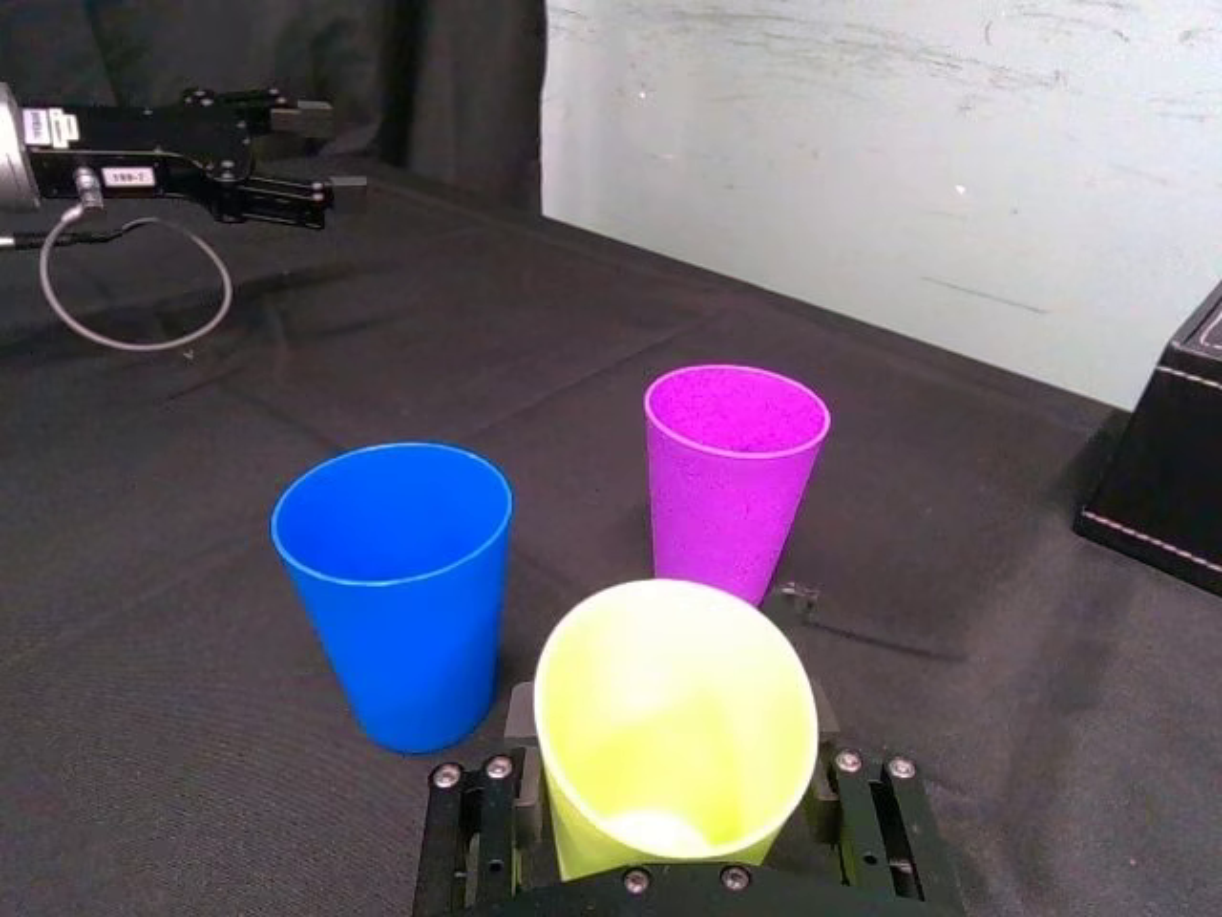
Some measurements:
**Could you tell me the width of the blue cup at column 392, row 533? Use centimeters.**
about 5.5 centimeters

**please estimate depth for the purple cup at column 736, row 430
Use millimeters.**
about 297 millimeters

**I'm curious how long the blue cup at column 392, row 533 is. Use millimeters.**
about 92 millimeters

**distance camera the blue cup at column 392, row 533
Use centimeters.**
about 24.3 centimeters

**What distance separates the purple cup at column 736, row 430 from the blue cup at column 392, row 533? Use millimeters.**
about 136 millimeters

